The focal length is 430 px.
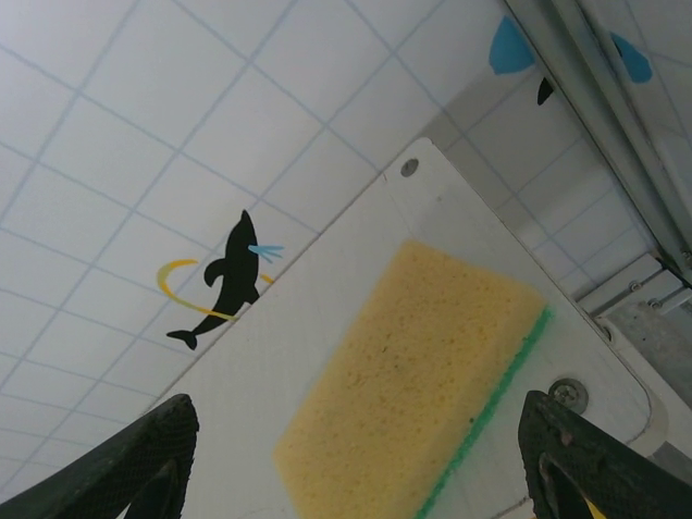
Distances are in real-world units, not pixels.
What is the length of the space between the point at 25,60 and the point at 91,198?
100mm

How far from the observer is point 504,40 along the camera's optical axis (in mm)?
308

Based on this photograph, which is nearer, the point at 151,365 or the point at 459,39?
the point at 459,39

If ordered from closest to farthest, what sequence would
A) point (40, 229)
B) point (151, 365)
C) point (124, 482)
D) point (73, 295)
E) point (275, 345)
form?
point (124, 482) → point (275, 345) → point (40, 229) → point (73, 295) → point (151, 365)

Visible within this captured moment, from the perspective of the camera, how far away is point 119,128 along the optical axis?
0.983 ft

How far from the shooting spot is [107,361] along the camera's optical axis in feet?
1.449

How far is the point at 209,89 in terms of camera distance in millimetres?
294

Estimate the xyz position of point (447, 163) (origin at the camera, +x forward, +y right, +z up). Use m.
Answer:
(0.228, 0.055, 0.051)

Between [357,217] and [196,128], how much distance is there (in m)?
0.140

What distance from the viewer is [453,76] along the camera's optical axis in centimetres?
31.8

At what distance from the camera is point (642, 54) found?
10.35 inches

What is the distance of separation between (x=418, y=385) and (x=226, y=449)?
0.158 m

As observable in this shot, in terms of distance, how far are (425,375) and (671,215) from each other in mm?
402

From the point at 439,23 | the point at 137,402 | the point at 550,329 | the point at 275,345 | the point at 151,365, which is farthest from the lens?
the point at 137,402

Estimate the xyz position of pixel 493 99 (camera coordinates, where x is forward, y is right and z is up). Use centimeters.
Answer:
(33.6, 11.7, 12.7)

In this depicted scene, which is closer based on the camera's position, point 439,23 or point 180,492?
point 180,492

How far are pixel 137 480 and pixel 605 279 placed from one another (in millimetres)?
550

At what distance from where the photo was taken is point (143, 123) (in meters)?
0.300

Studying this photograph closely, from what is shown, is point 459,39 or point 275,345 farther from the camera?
point 459,39

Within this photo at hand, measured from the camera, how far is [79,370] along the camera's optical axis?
1.450 feet

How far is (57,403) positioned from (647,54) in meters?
0.615

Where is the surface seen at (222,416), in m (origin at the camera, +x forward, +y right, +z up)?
(0.274, -0.080, -0.101)

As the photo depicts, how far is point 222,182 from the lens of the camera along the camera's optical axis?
0.340 m
